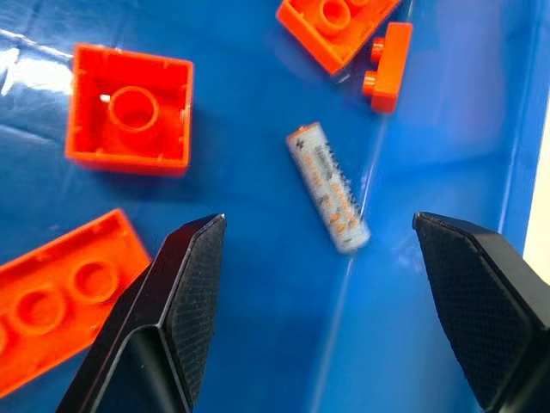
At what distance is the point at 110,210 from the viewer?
112 millimetres

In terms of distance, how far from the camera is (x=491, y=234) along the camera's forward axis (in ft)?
0.25

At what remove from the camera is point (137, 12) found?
0.13 meters

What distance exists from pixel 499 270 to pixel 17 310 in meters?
0.12

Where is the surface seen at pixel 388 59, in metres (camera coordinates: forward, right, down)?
(0.145, 0.051, -0.063)

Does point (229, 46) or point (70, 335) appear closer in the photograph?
point (70, 335)

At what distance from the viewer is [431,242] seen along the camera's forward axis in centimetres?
9.4

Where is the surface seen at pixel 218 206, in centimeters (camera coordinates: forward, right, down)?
(12.5, -1.9, 0.0)

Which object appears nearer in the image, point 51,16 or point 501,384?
point 501,384

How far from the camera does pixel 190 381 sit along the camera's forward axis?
0.07 metres

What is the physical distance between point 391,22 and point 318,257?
10.8 cm

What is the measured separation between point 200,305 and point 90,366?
0.03 m

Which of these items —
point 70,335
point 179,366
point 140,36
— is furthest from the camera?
point 140,36

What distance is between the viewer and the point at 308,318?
0.13m

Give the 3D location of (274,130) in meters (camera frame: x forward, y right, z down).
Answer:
(0.138, 0.002, -0.031)

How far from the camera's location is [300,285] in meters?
0.13

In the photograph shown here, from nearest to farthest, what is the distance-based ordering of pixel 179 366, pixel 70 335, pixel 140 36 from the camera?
pixel 179 366
pixel 70 335
pixel 140 36

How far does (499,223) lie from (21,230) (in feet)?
0.48

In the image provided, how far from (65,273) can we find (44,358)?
0.02 m

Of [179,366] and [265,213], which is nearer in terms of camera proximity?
[179,366]

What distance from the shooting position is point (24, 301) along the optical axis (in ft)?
0.31

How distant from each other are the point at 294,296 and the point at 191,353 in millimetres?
68

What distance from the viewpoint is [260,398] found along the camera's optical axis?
0.12m
